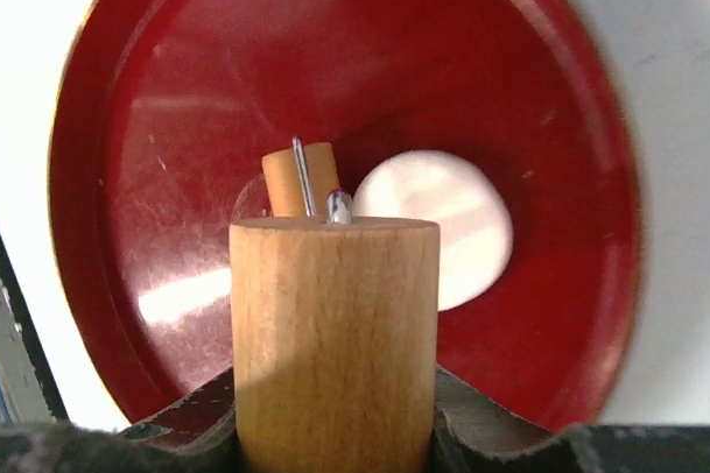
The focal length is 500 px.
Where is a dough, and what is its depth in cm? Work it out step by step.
Position in the image: (426, 185)
Endpoints: (388, 159), (494, 280)
Size in the image = √((494 - 388)² + (280 - 159)²) = 161 px
True size ≈ 6.4 cm
Depth = focal length · true size / size in the image = 500 · 6.4 / 161 = 19.9 cm
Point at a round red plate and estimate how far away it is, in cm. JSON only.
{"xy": [205, 77], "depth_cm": 25.1}
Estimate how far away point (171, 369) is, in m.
0.306
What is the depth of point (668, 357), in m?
0.184
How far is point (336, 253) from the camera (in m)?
0.072
